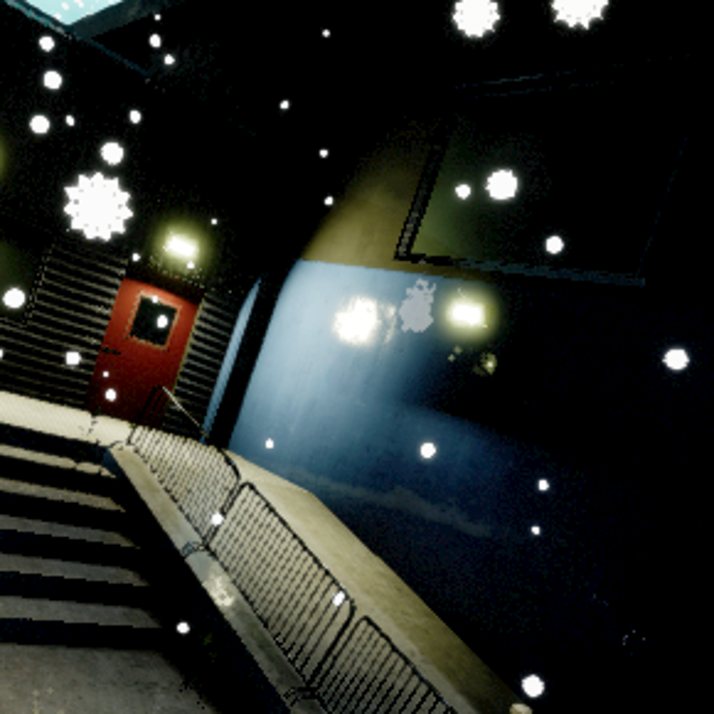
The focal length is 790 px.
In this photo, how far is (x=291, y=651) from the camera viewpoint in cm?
699

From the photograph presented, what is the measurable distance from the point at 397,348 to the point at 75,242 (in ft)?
16.4

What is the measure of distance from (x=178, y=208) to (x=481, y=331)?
5.30 metres

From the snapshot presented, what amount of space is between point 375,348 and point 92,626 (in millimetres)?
6085

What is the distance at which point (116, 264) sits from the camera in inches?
473

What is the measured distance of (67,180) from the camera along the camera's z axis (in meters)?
11.3

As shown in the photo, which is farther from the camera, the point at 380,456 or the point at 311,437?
the point at 311,437

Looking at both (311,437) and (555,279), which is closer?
(555,279)

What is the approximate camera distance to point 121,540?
8357 mm

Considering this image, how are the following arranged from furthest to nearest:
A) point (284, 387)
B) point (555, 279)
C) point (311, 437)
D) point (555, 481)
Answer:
point (284, 387), point (311, 437), point (555, 279), point (555, 481)

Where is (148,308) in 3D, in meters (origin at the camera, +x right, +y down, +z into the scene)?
(-3.41, -0.75, 12.61)

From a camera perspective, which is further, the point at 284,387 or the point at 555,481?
the point at 284,387

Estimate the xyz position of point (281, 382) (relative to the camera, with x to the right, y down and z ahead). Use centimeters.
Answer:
(-130, 47, 1307)

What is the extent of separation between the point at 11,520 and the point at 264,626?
9.54 feet

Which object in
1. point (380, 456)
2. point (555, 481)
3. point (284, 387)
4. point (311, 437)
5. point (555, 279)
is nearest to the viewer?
point (555, 481)

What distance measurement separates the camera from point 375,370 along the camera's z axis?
38.1 feet

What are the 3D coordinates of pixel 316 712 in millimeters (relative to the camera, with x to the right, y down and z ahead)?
(-346, 2944, 6241)

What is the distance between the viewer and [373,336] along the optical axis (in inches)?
467

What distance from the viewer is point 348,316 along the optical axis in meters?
12.4

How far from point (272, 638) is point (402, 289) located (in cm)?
604

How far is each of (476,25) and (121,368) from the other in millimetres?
9964

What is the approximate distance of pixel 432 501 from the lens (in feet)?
33.4

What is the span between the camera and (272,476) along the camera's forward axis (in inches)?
478
